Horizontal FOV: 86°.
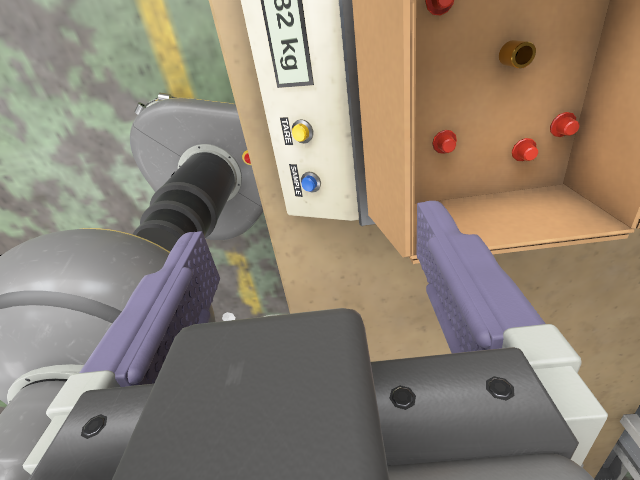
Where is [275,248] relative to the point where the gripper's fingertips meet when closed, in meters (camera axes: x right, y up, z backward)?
(-0.065, -0.012, -0.369)

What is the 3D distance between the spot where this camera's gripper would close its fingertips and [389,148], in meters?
0.151

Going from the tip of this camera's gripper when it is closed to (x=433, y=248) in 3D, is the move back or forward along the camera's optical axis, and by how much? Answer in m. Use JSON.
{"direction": "back", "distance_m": 0.038}

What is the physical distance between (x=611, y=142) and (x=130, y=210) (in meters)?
1.548

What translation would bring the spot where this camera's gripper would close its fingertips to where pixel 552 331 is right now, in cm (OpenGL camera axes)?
(5.9, -2.0, 7.7)

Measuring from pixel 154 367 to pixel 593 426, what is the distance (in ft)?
0.364

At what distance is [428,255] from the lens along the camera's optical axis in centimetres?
13.6

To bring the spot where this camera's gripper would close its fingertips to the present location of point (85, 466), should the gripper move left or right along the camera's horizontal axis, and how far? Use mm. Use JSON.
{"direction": "left", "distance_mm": 39}

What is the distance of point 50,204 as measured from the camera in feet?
4.655

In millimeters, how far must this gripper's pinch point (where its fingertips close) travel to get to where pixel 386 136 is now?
154

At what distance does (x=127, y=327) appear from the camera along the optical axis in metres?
0.105

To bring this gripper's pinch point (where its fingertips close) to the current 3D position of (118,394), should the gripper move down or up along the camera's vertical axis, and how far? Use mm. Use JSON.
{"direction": "down", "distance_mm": 32}

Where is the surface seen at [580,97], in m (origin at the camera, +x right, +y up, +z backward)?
(0.245, 0.134, -0.323)

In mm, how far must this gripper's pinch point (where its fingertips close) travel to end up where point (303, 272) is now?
398

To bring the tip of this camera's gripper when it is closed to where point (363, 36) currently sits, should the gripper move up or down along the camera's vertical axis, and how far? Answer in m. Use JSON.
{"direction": "up", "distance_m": 0.160}

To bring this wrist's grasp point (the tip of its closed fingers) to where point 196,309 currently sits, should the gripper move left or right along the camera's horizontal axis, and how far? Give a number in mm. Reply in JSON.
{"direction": "left", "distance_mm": 46}

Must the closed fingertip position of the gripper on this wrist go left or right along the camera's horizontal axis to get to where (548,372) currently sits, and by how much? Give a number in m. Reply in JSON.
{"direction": "right", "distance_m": 0.053}

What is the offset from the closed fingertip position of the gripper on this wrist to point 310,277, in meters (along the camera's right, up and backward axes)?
(-0.012, -0.060, -0.400)

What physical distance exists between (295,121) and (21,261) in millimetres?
379

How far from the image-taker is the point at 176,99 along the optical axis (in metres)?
1.006
